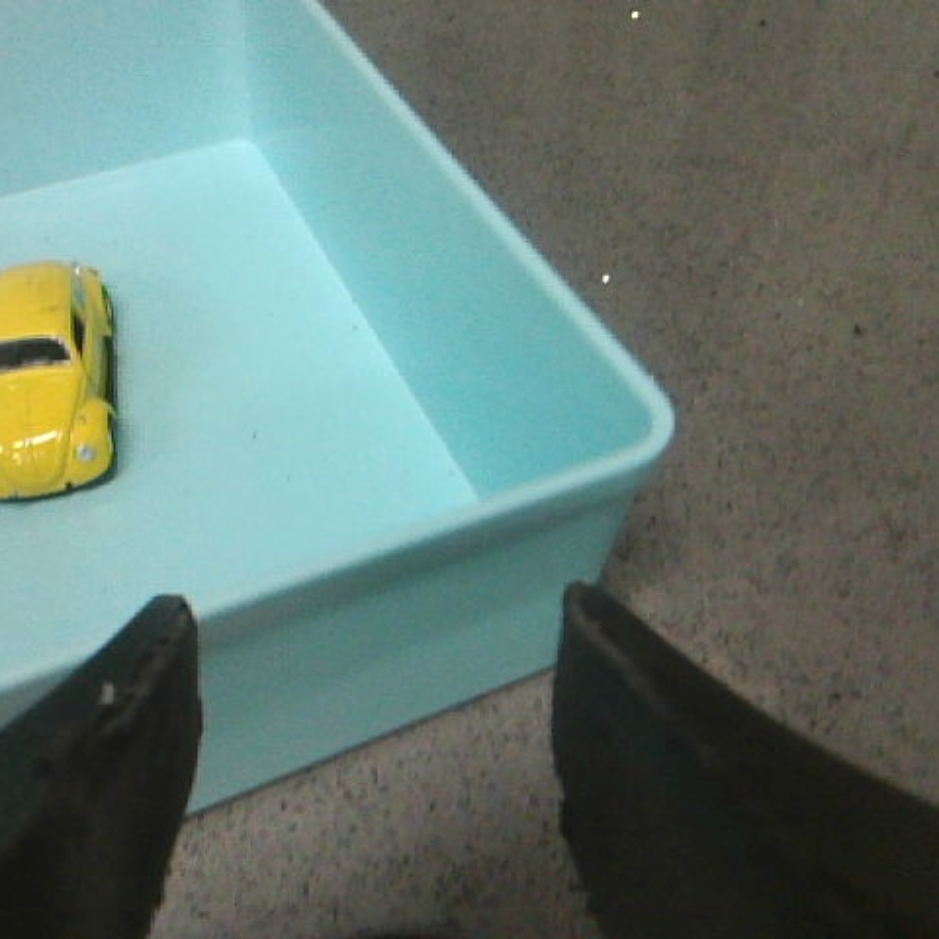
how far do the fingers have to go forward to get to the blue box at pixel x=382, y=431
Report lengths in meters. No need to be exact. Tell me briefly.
Something like 0.20m.
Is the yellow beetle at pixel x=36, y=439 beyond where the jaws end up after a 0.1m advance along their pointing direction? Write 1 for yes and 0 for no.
1
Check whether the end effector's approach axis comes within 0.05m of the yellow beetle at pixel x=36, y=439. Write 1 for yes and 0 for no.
0
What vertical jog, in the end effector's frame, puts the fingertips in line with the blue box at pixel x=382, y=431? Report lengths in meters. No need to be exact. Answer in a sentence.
Move the gripper 0.04m down.
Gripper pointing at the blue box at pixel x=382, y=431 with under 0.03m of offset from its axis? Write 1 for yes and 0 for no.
0
